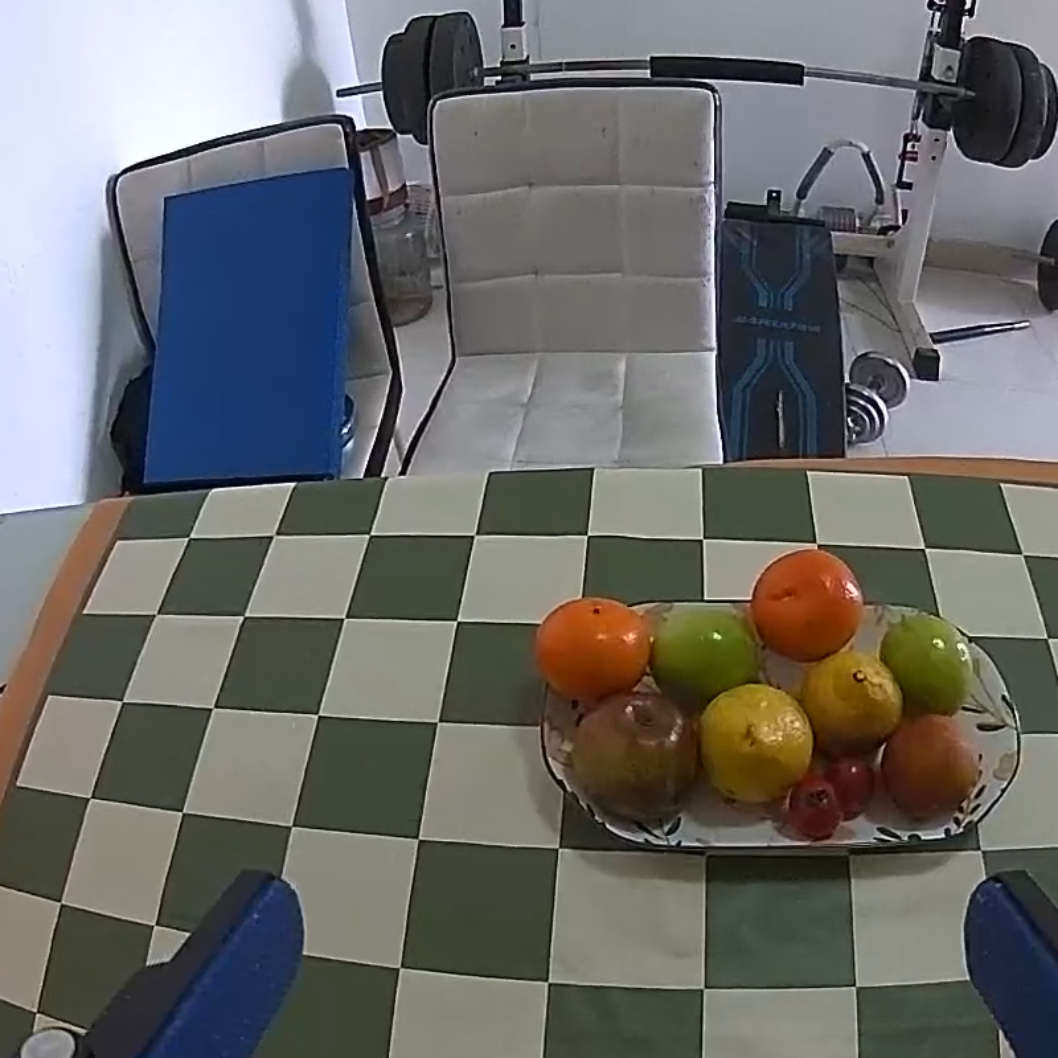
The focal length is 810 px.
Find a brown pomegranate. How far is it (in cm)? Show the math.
Position in the image: (635, 755)
Edge pixels: (579, 722), (690, 789)
Apparent size = sqrt((690 - 579)^2 + (789 - 722)^2) = 130 px
True size: about 6.5 cm
Distance from the camera = focal length * true size / apparent size = 810 * 6.5 / 130 = 40.5 cm
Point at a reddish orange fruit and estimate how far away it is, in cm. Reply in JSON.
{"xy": [933, 763], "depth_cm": 39.4}
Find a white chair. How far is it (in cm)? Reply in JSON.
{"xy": [574, 269], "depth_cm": 108.2}
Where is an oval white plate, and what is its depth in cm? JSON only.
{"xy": [997, 749], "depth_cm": 43.7}
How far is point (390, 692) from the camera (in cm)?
49.2
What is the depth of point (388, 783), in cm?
45.6
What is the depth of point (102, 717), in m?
0.48
